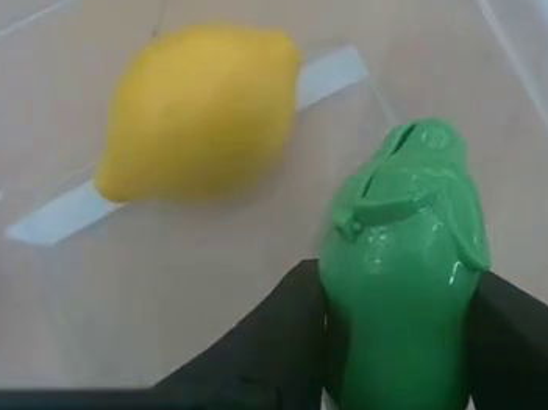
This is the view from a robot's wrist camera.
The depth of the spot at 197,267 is 0.164 metres.
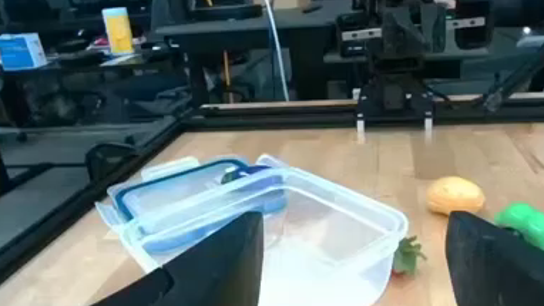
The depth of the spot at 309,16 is 1.099 metres.
